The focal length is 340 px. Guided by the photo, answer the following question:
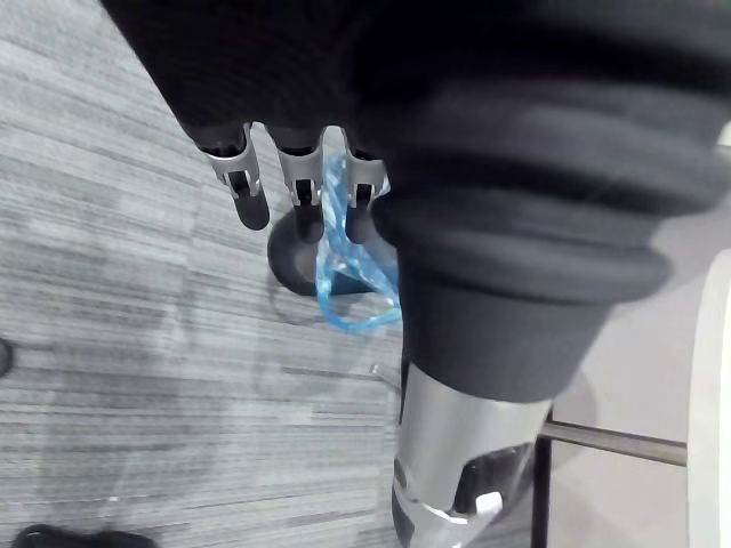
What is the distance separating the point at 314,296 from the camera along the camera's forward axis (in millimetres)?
657

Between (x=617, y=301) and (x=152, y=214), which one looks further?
(x=152, y=214)

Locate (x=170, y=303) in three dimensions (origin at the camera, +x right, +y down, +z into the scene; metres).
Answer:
(-0.307, 0.027, 0.521)

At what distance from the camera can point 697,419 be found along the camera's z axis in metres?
0.317

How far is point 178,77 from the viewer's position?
0.243ft

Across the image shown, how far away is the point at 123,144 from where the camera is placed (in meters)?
0.498

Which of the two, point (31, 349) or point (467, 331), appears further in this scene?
point (31, 349)

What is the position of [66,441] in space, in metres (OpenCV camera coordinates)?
(-0.402, 0.204, 0.447)

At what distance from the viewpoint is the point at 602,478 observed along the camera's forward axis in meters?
0.959

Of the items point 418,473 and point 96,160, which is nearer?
point 418,473

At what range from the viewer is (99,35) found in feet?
1.612

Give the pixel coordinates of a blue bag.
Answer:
(343, 267)

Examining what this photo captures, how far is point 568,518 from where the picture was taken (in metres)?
1.010

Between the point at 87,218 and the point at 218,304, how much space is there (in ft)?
0.675

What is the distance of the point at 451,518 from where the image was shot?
88 millimetres

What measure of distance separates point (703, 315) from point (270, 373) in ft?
1.976

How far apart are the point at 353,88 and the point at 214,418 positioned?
1.972 feet

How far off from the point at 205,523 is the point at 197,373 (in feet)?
0.770
